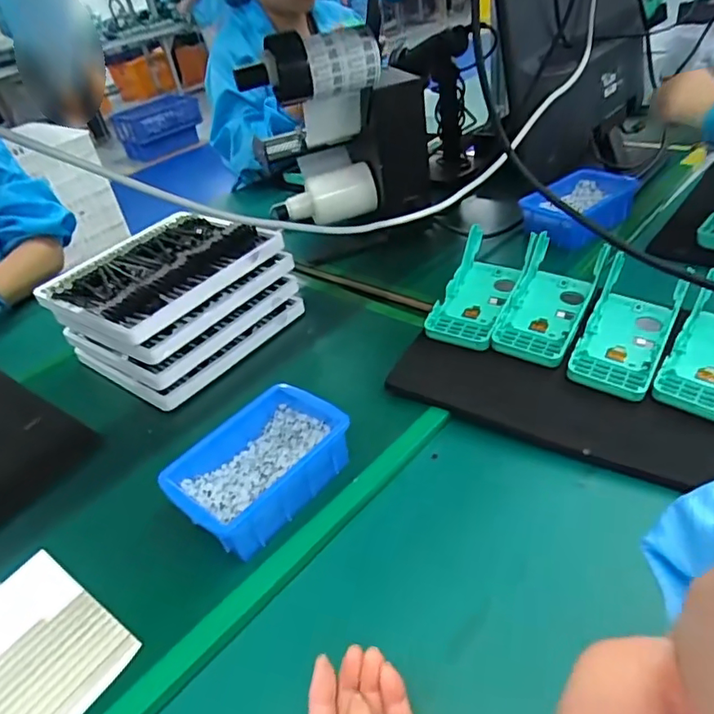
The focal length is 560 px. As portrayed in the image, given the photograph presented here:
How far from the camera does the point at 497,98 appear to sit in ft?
3.617

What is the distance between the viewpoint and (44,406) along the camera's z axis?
0.637 metres

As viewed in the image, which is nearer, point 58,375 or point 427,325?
point 427,325

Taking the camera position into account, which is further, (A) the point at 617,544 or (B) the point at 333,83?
(B) the point at 333,83

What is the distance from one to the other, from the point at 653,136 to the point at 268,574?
97.2cm

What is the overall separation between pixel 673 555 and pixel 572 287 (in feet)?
1.337

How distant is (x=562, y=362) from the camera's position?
0.555 metres

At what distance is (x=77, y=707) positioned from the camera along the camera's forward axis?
37.8 centimetres

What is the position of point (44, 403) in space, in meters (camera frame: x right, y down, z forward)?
(-0.357, 0.054, 0.638)

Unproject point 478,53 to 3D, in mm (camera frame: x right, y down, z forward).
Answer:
(196, -490, 903)

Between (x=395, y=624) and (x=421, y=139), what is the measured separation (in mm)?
696

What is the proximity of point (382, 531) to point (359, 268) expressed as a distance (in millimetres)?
454

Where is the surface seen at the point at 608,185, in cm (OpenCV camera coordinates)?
(36.1, -24.7, 80.3)

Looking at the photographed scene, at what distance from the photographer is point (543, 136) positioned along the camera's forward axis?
0.726 metres

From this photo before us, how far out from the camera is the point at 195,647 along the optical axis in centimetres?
40.2

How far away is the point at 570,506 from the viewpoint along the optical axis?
475mm

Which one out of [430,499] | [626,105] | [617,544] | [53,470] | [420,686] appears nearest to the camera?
[420,686]

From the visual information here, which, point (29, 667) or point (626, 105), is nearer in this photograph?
point (29, 667)

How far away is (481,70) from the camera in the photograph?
95.8 centimetres

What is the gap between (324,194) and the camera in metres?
0.804

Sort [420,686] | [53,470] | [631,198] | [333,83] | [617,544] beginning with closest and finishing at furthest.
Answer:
[420,686]
[617,544]
[53,470]
[333,83]
[631,198]

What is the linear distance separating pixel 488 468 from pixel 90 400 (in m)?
0.451

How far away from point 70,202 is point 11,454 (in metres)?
1.337
